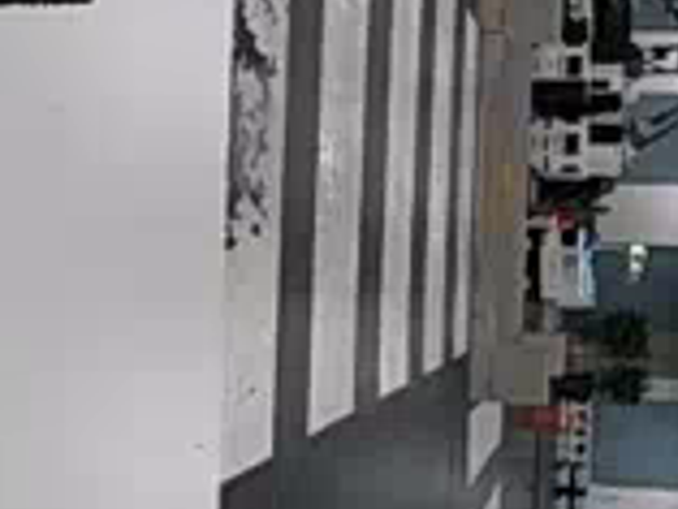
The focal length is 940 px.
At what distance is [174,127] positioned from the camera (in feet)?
1.823

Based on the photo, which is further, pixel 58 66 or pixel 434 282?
pixel 434 282

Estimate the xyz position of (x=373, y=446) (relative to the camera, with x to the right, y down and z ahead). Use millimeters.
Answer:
(158, 828, 4042)

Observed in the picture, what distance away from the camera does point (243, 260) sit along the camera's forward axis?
8.555 feet

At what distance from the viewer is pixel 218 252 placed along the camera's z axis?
615 millimetres

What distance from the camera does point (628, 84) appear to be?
9.788 m

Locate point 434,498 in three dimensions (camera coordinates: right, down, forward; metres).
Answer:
(0.562, 1.420, 5.416)

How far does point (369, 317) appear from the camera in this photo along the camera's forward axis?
3907 millimetres

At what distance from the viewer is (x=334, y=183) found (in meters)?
3.354

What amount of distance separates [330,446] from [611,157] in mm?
7001

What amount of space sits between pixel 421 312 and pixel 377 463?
1.004 metres

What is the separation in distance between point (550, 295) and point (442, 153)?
13.851 feet

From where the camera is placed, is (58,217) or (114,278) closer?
(58,217)

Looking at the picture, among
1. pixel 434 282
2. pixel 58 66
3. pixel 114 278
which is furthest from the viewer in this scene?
pixel 434 282

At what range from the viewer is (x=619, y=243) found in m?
11.707

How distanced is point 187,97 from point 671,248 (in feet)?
38.027

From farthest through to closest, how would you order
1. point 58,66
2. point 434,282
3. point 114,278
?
point 434,282 > point 114,278 > point 58,66

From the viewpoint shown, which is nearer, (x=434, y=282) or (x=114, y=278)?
(x=114, y=278)

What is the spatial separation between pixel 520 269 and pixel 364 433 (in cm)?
420.3

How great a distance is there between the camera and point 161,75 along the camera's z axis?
0.539m

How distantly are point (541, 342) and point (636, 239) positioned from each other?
14.052ft

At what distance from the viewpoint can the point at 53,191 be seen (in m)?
0.448

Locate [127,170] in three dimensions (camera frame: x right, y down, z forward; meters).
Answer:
(-0.109, -0.044, 0.509)
